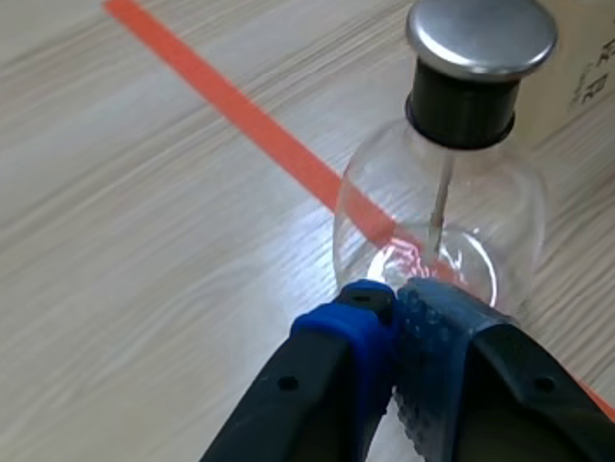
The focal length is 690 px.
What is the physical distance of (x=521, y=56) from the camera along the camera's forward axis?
0.217 meters

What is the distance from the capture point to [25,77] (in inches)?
17.95

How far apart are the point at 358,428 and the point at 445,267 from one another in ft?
0.646

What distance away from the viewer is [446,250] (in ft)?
0.914

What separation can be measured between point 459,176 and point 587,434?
0.650 feet

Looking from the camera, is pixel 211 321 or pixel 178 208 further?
pixel 178 208

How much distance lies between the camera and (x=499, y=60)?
8.49 inches

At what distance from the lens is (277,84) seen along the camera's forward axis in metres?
0.437

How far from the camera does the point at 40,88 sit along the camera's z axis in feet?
1.473

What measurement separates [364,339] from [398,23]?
406mm

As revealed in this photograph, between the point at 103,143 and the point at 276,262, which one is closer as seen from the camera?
the point at 276,262

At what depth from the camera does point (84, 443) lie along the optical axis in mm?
306

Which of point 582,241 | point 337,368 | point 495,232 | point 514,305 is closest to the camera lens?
point 337,368

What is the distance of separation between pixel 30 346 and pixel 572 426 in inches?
12.52

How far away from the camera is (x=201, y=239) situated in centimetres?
36.8

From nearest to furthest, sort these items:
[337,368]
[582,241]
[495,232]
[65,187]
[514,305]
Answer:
[337,368] < [495,232] < [514,305] < [582,241] < [65,187]

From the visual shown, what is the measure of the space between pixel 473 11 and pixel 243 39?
0.852ft

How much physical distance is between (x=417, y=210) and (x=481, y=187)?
0.026 m

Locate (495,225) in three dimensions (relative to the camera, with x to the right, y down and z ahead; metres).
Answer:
(0.076, -0.002, 0.273)

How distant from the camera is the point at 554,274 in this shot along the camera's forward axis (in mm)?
343

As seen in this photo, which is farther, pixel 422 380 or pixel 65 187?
pixel 65 187

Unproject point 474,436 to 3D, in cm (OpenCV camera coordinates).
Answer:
(2.1, 2.6, 8.4)

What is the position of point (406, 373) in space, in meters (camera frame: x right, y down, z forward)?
(0.015, 0.022, 0.102)
